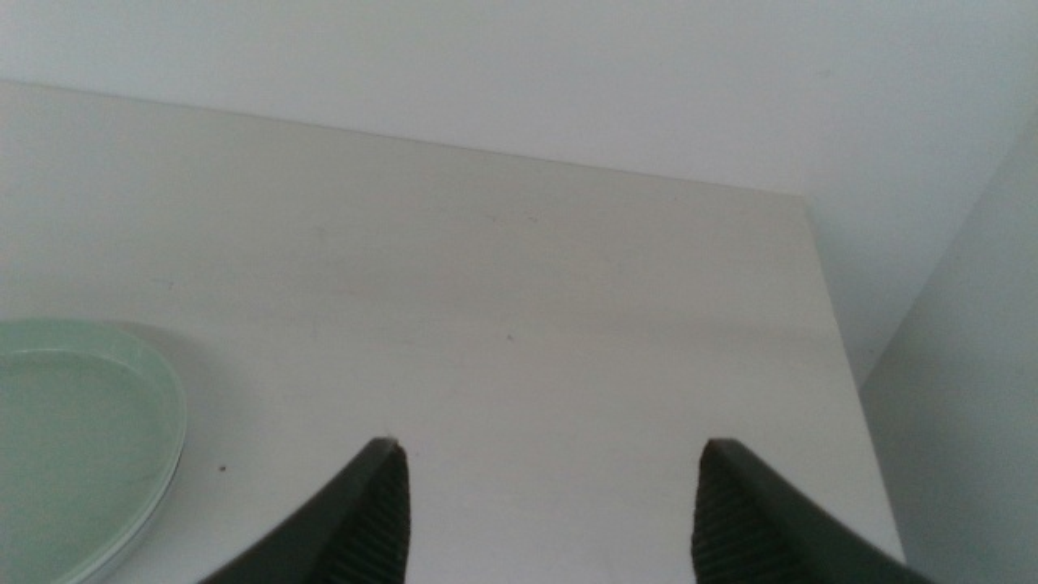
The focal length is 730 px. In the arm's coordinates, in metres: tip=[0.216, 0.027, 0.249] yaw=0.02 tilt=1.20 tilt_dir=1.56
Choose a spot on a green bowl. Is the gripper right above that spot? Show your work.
Green bowl: pixel (67, 430)
Going straight down, the gripper lands: below the image
Gap right in the image ≈ -0.225 m
Gap up in the image ≈ 0.168 m
Image right, in the arm's axes = (cos(yaw), sin(yaw)) = (cos(0.02), sin(0.02)) = (1.000, 0.020)
Image up, in the arm's axes = (-sin(yaw), cos(yaw)) = (-0.020, 1.000)
Move = gap right * image right + gap up * image up = -0.225 * (1.000, 0.020) + 0.168 * (-0.020, 1.000) = (-0.228, 0.164) m
New position = tip + move = (0.216, 0.027) + (-0.228, 0.164) = (-0.012, 0.191) m
Length of the move = sqrt((-0.228)^2 + 0.164^2) = 0.281 m
Lined up (within 0.02 m)? 0.281 >= 0.02, so no
